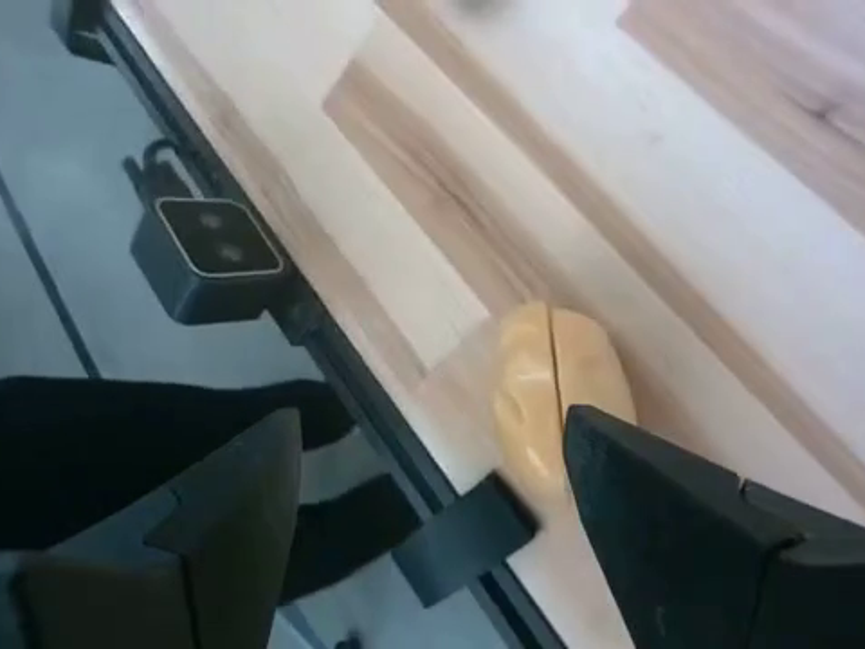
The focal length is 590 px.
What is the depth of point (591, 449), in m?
0.09
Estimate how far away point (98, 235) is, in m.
1.85
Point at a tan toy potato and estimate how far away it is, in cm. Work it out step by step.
Pixel: (563, 372)
Opposite edges: (496, 412), (622, 374)
Apparent size = √((622 − 496)² + (412 − 374)²) = 132 px
Actual size ≈ 3.5 cm
Depth = focal length × actual size ÷ apparent size = 590 × 3.5 ÷ 132 = 15.6 cm
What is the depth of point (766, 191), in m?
0.15
